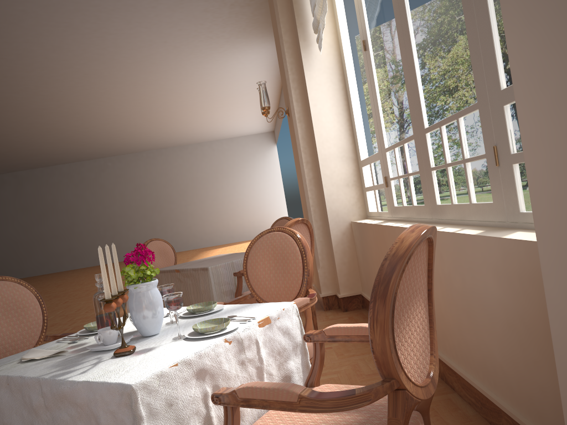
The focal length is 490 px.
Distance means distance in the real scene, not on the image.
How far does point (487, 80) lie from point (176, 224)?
57.8 ft

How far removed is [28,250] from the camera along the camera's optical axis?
18564mm

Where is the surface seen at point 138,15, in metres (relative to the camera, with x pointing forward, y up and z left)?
(6.87, 2.84, 2.02)

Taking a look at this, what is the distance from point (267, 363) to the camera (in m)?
1.58

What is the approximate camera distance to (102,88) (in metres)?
9.96

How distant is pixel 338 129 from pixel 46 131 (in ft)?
35.7

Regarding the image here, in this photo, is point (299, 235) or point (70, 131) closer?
point (299, 235)

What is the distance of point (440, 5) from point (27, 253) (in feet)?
64.0

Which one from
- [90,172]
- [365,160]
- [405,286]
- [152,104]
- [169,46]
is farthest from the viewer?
[90,172]

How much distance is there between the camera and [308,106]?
14.8 ft

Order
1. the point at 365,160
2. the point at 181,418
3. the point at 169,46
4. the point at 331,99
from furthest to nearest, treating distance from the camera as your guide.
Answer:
the point at 169,46, the point at 331,99, the point at 365,160, the point at 181,418

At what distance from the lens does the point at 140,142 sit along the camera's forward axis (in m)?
16.7

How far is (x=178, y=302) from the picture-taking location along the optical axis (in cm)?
147

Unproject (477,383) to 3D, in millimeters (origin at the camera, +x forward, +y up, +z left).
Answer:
(2061, -692, -815)

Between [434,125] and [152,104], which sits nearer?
[434,125]

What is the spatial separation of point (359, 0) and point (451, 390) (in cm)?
264

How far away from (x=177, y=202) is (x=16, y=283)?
1686 centimetres

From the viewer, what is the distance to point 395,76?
300 centimetres

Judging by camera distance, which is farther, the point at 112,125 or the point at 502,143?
the point at 112,125

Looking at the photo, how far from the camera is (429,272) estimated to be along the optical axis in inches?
51.5

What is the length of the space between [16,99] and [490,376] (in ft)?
34.0

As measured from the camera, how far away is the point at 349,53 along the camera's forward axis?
13.4 ft

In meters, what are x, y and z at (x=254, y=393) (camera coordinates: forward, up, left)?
(1.13, -0.40, 0.07)
